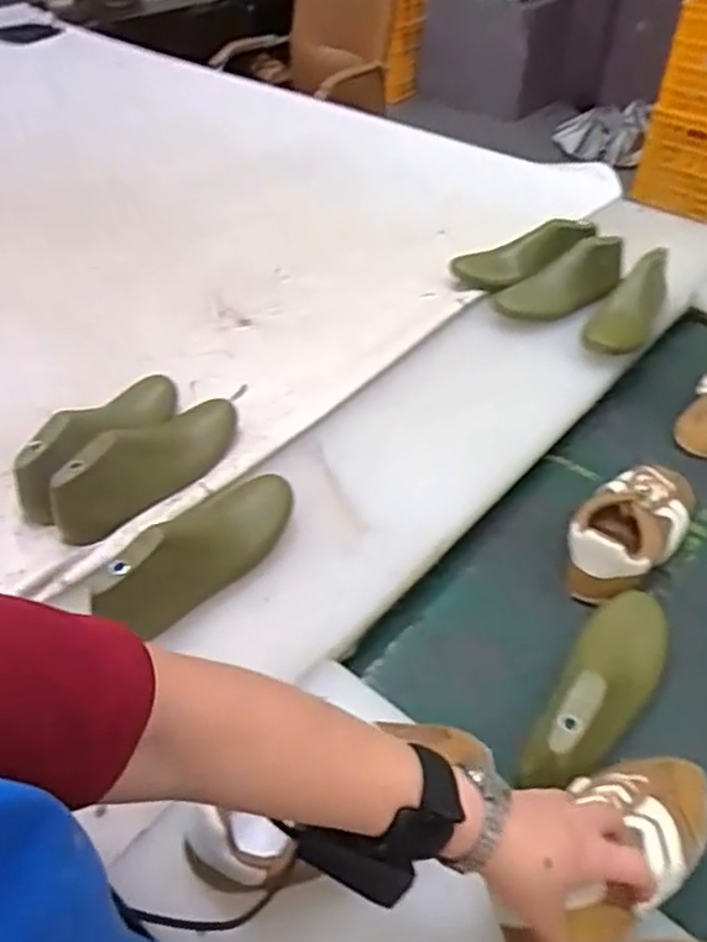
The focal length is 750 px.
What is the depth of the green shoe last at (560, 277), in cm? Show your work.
Endpoints: (502, 314), (621, 239)
Physical size ~ 20.4 cm
Apparent size = sqrt((621 - 502)**2 + (314 - 239)**2) = 141 px
Depth = focal length * physical size / apparent size = 750 * 20.4 / 141 = 108.5 cm
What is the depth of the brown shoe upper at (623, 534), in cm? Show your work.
Endpoints: (566, 587), (689, 482)
Physical size ~ 17.4 cm
Apparent size = sqrt((689 - 566)**2 + (587 - 482)**2) = 162 px
Depth = focal length * physical size / apparent size = 750 * 17.4 / 162 = 80.6 cm
